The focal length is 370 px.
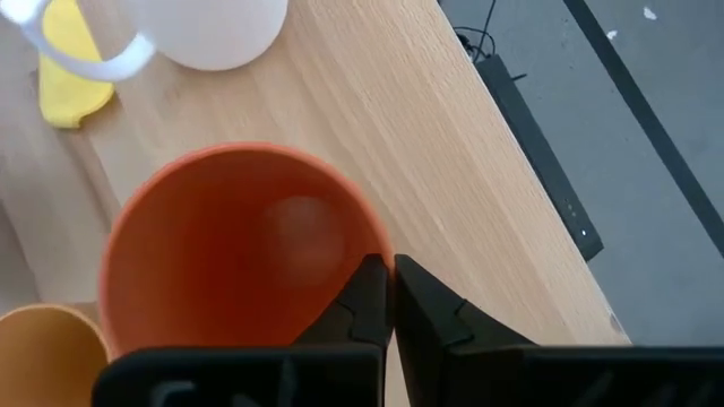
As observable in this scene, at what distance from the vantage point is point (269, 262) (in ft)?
0.536

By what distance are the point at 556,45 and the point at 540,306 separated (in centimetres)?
147.6

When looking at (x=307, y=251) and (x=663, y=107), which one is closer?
(x=307, y=251)

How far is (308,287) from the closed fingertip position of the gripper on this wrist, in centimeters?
6.7

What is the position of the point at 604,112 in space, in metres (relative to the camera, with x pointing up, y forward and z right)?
(0.342, 1.337, 0.901)

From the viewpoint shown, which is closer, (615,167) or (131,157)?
(131,157)

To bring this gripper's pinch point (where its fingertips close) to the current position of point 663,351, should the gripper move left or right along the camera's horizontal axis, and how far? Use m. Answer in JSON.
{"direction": "right", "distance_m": 0.020}

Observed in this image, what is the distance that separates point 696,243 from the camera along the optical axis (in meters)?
1.284

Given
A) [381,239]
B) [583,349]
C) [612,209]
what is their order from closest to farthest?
[583,349]
[381,239]
[612,209]

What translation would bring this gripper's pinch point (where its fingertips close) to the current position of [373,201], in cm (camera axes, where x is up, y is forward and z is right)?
(2.1, 9.6, -0.2)

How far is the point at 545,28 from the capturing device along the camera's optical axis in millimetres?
1368

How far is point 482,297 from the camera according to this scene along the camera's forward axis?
20.0 cm

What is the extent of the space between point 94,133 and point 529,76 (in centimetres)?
139.0

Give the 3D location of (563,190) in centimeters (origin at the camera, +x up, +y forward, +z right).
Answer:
(3.2, 76.4, 42.8)

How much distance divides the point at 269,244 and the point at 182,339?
0.184ft

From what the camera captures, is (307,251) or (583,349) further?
(307,251)

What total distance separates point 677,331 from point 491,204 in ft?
4.961

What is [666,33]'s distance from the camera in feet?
4.533

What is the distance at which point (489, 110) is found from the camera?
0.698ft

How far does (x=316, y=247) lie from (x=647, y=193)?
5.097ft

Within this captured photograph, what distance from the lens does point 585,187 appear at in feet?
4.277

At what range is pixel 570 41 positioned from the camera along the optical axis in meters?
1.365

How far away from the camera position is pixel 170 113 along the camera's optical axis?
207 mm

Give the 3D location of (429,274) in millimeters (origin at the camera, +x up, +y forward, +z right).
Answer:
(-17, 91, 17)

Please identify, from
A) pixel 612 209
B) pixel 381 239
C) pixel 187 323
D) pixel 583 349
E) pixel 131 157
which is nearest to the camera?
pixel 583 349

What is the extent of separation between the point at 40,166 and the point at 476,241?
39.7cm

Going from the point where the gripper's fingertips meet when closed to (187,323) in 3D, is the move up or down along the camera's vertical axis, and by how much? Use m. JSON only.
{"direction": "down", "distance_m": 0.021}
